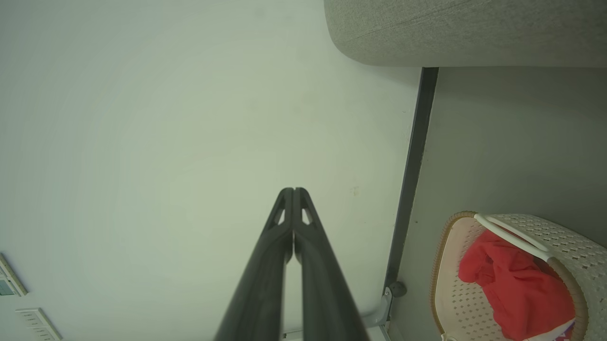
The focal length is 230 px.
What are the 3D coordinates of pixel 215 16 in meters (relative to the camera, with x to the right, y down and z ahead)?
(-0.179, -0.345, 0.454)

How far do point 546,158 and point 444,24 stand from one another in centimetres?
35.9

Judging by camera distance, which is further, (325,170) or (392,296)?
(392,296)

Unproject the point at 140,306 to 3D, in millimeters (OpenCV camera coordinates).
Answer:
(-541, 392, 744)

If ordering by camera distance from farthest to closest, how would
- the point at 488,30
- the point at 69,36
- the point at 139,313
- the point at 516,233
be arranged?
the point at 139,313
the point at 69,36
the point at 516,233
the point at 488,30

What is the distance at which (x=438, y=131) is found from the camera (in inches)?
24.21

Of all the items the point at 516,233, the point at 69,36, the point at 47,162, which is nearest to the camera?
the point at 516,233

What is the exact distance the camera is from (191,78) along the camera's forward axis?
498 millimetres

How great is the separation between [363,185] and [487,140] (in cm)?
32.2

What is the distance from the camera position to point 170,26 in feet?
1.47

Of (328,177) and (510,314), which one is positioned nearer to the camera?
(510,314)

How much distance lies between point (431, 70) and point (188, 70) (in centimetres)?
57.4

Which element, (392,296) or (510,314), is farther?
(392,296)

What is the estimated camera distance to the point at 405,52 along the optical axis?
278 mm

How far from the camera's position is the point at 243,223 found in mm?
695

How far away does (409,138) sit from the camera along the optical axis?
66.0 cm

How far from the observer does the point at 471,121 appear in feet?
1.67

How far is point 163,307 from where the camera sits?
769mm

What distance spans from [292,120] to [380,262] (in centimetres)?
62.1

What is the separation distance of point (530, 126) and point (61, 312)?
1.31 meters

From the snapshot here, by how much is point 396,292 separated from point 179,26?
1023mm

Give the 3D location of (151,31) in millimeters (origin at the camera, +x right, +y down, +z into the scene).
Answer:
(-301, -312, 443)

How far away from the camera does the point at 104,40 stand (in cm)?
43.0
